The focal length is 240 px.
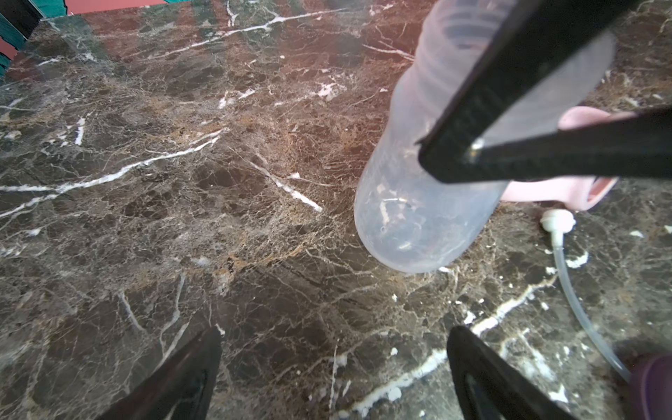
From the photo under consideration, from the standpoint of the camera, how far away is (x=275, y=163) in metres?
0.222

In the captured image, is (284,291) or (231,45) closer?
(284,291)

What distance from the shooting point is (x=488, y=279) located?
0.559 ft

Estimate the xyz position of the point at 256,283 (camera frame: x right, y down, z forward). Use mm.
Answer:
(-54, 55, 173)

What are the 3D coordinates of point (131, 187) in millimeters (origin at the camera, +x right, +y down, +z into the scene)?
(-180, -13, 213)

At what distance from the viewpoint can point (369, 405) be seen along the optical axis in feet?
0.457

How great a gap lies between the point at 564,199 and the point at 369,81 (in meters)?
0.207

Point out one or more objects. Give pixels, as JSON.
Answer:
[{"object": "bottle", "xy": [418, 218]}]

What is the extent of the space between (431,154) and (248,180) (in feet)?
0.580

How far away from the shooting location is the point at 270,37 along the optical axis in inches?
12.55

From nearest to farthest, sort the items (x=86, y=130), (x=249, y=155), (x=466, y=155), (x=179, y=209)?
(x=466, y=155) → (x=179, y=209) → (x=249, y=155) → (x=86, y=130)

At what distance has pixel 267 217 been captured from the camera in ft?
0.645

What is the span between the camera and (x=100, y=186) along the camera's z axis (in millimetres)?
215

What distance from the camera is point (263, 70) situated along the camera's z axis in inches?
11.29

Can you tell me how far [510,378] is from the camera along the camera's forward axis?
0.218ft

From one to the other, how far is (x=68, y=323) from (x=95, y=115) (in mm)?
208

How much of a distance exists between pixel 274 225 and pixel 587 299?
230mm

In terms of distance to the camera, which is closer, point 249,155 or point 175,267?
point 175,267
